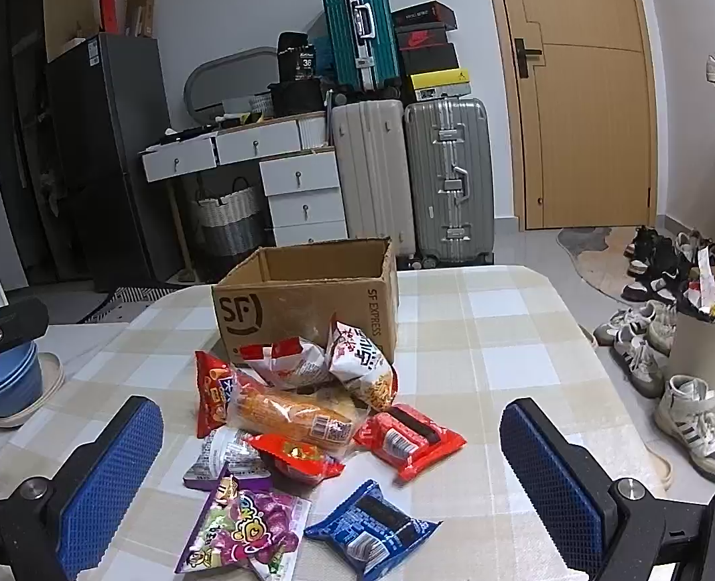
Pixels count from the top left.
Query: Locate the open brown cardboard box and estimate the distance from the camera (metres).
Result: column 313, row 291, 0.47 meters
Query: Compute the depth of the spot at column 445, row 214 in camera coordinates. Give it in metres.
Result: 2.09
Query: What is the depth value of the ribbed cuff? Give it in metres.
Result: Not in this picture.
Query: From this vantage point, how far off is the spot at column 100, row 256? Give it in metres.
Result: 2.35
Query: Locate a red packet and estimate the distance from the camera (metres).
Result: column 410, row 440, 0.35 meters
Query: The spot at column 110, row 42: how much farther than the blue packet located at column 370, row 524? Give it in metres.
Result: 1.52
